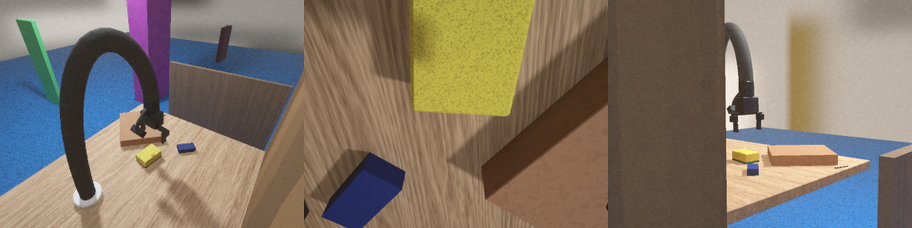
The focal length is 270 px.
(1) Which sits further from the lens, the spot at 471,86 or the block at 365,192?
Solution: The block at 365,192.
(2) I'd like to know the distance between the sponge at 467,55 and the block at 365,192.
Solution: 0.140 m.
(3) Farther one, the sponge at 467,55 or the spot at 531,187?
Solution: The spot at 531,187.
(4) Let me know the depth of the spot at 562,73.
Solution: 0.180 m.
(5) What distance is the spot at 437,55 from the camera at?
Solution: 0.137 m.
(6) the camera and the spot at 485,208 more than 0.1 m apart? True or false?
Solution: True.
